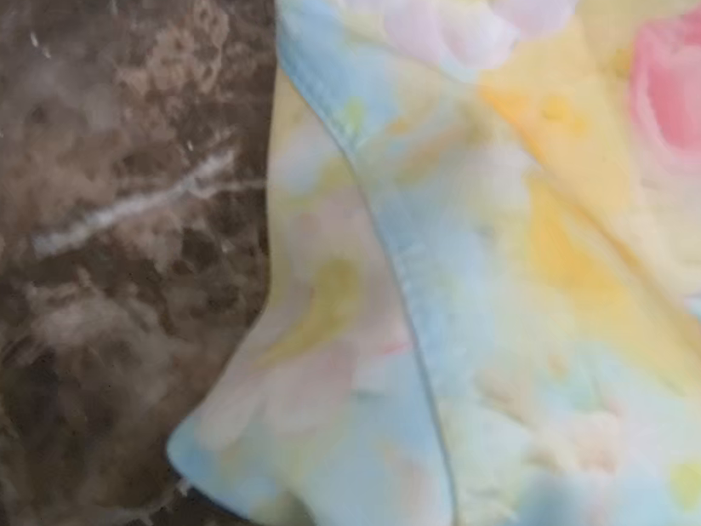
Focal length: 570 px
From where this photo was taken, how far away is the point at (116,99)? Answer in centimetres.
13.9 cm or so.
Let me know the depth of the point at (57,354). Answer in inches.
Estimated at 5.1 in.
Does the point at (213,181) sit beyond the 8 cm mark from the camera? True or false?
True
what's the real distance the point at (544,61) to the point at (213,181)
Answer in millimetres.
It comes to 79 mm.
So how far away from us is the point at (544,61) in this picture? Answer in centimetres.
11.3 cm or so.
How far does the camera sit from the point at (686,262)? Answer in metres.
Close to 0.107 m.
